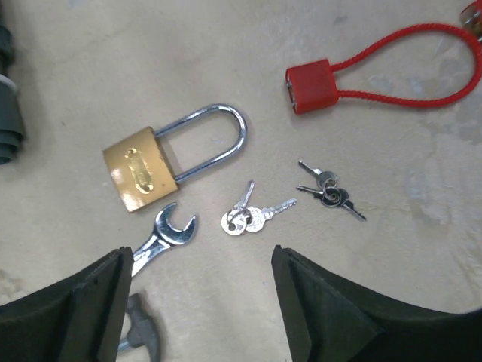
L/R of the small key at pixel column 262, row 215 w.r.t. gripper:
right
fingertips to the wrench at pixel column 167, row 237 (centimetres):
11.7
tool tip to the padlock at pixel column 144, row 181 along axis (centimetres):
9.6
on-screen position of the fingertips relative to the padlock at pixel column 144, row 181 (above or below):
below
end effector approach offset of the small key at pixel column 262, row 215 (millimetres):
75
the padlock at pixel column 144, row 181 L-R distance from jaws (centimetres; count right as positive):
-4.7
